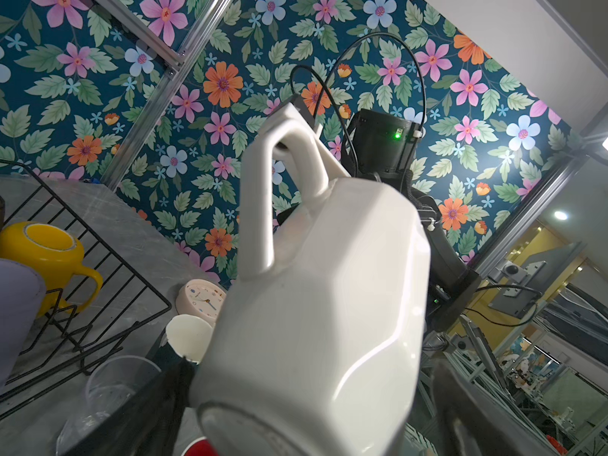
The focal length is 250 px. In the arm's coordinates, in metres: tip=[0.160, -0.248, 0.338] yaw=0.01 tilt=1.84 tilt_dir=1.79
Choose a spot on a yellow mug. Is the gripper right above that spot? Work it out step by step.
Yellow mug: pixel (30, 243)
Where the gripper would land: (308, 378)
Gap right in the picture: about -0.267 m
Gap up in the picture: about 0.211 m
Picture right, in the arm's axes = (cos(yaw), sin(yaw)) = (cos(0.01), sin(0.01)) = (1.000, 0.010)
Picture up, in the arm's axes = (-sin(yaw), cos(yaw)) = (-0.010, 1.000)
Move = gap right * picture right + gap up * picture up = -0.267 * (1.000, 0.010) + 0.211 * (-0.010, 1.000) = (-0.269, 0.208) m
New position = tip + move = (0.160, -0.248) + (-0.269, 0.208) = (-0.109, -0.040) m
Distance to move = sqrt((-0.269)^2 + 0.208^2) = 0.340 m
Lined up (within 0.02 m)? 0.340 >= 0.02, so no
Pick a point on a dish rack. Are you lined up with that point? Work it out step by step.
Dish rack: pixel (65, 349)
Where the gripper would land: (308, 378)
Gap right in the picture: about -0.190 m
Gap up in the picture: about 0.251 m
Picture right, in the arm's axes = (cos(yaw), sin(yaw)) = (cos(0.01), sin(0.01)) = (1.000, 0.010)
Picture up, in the arm's axes = (-sin(yaw), cos(yaw)) = (-0.010, 1.000)
Move = gap right * picture right + gap up * picture up = -0.190 * (1.000, 0.010) + 0.251 * (-0.010, 1.000) = (-0.193, 0.249) m
New position = tip + move = (0.160, -0.248) + (-0.193, 0.249) = (-0.033, 0.001) m
Distance to move = sqrt((-0.193)^2 + 0.249^2) = 0.315 m
Lined up (within 0.02 m)? 0.315 >= 0.02, so no
